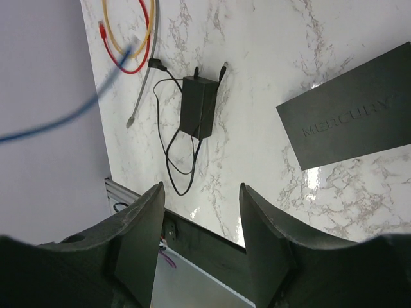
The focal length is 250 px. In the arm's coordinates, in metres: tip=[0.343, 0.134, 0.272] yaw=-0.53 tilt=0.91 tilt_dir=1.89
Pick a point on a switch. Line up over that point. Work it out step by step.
Switch: at (350, 109)
Going straight down, the gripper lands at: (333, 127)
Offset right in the picture: about 0.016 m
Offset up in the picture: about 0.024 m
Picture right, in the arm's axes = (cos(yaw), sin(yaw)) = (cos(-0.53), sin(-0.53)) = (0.863, -0.506)
Picture up, in the arm's axes = (-sin(yaw), cos(yaw)) = (0.506, 0.863)
Move = offset right * picture right + offset up * picture up = 0.016 * (0.863, -0.506) + 0.024 * (0.506, 0.863) = (0.026, 0.013) m
Target = tip + move = (0.343, 0.134) + (0.026, 0.013) = (0.369, 0.147) m
Length of the move = sqrt(0.026^2 + 0.013^2) = 0.029 m
Lined up to begin with (within 0.02 m)? 0.029 >= 0.02, so no
